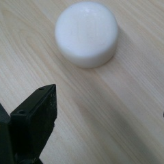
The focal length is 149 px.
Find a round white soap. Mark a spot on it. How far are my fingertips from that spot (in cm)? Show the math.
Where the fingertips would meet: pixel (107, 90), depth ≈ 11.2 cm
Round white soap: pixel (87, 33), depth ≈ 14.3 cm
Ahead = object depth − fingertip depth = 14.3 − 11.2 = 3.1 cm
Right of the fingertips ≈ -1.7 cm
Down from the fingertips ≈ -5.3 cm
Total distance = √(ahead² + right² + down²) = √(3.1² + (-1.7)² + (-5.3)²) = 6.4 cm
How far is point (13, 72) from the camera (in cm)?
17.4
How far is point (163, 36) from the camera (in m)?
0.178
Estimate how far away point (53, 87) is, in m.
0.091
